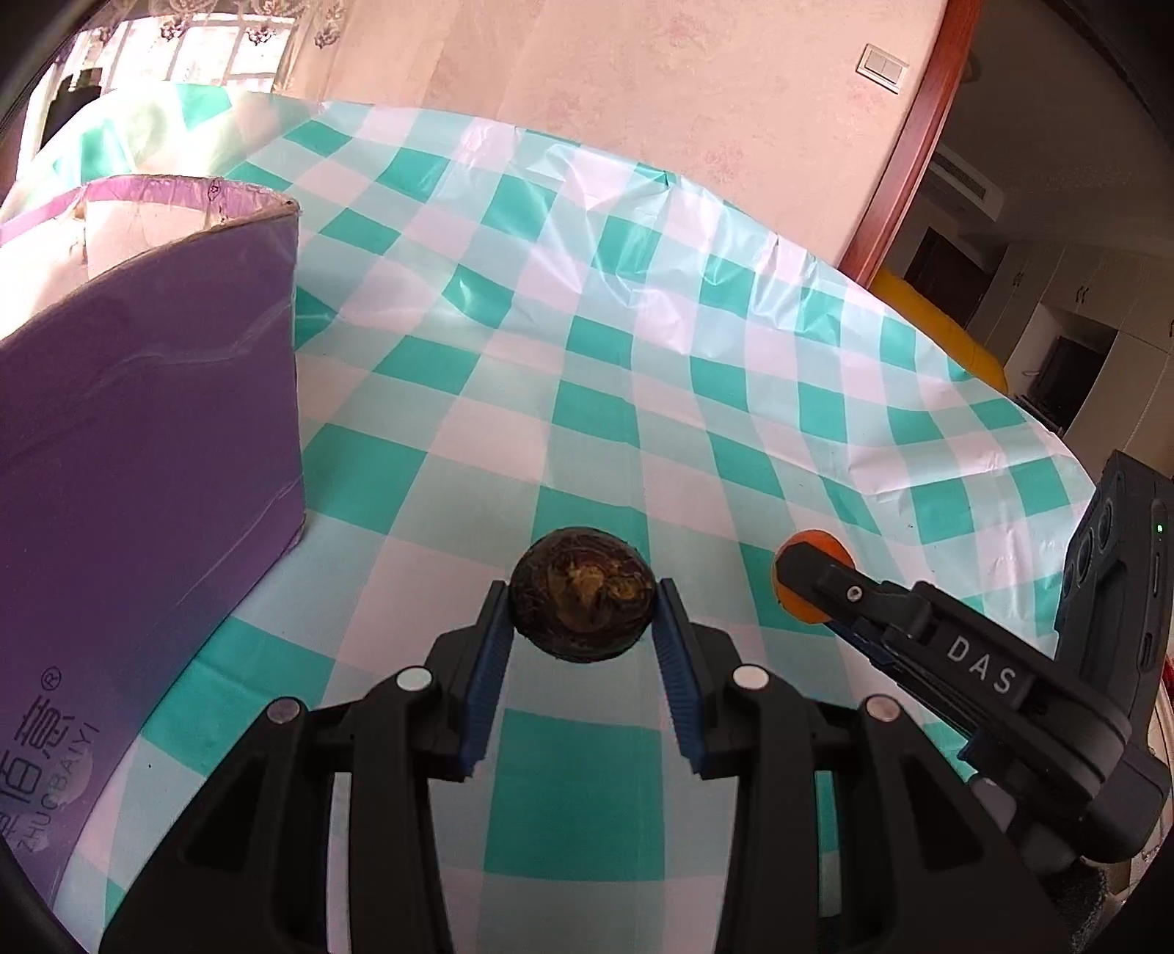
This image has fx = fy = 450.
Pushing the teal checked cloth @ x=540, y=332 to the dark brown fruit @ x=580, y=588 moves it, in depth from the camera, closer
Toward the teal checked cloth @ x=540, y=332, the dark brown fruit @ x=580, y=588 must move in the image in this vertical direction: up.
